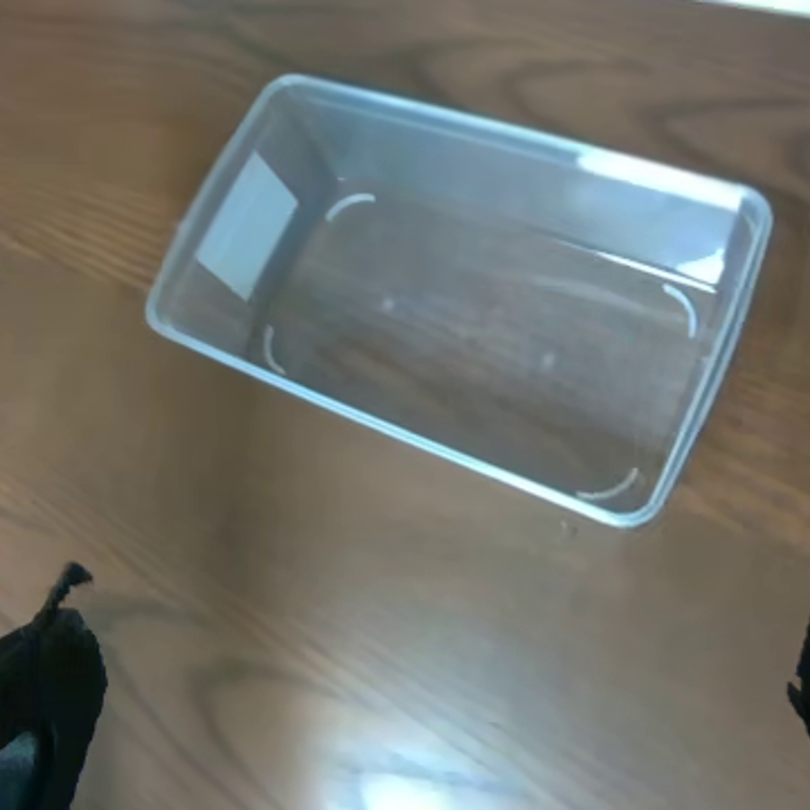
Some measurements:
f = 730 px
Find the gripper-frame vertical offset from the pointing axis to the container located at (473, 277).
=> 5.8 centimeters down
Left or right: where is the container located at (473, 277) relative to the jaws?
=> Right
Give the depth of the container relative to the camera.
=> Approx. 49.7 centimeters
